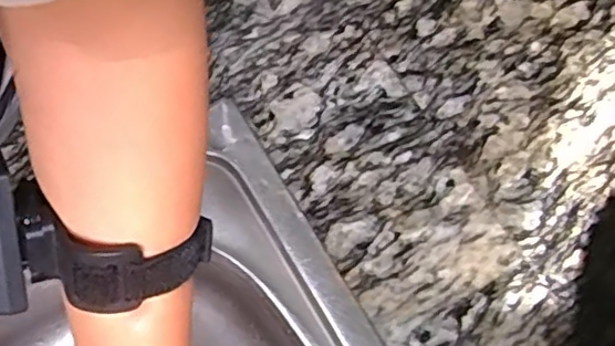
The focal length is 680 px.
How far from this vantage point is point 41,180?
0.930ft

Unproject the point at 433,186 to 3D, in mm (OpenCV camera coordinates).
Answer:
(76, 8, 422)

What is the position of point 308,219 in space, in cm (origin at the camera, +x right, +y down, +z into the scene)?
(0.0, 2.8, 41.2)

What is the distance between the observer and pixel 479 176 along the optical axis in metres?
0.425

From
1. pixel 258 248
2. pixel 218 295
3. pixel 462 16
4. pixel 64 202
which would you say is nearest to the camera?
pixel 64 202

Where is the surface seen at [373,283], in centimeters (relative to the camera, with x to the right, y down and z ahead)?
(3.8, 6.5, 40.4)

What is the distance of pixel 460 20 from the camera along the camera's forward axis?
17.78 inches

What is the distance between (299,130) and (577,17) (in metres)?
0.199

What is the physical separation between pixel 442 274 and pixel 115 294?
205 millimetres

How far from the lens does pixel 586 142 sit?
434mm

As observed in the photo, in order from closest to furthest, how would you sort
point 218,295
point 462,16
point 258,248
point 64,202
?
point 64,202 < point 258,248 < point 462,16 < point 218,295

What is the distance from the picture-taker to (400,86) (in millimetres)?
438

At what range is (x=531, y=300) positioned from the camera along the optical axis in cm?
40.7

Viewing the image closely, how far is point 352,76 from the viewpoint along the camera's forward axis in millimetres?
437

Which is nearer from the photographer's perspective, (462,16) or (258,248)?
(258,248)

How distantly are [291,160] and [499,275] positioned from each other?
14.1cm

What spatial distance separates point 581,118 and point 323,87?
161 mm

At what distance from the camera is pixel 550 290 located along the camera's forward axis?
0.409 meters

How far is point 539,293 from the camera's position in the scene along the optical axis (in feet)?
1.338

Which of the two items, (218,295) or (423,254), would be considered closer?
(423,254)

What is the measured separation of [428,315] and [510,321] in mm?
47

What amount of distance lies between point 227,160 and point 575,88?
0.740ft

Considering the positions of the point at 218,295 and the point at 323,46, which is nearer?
the point at 323,46
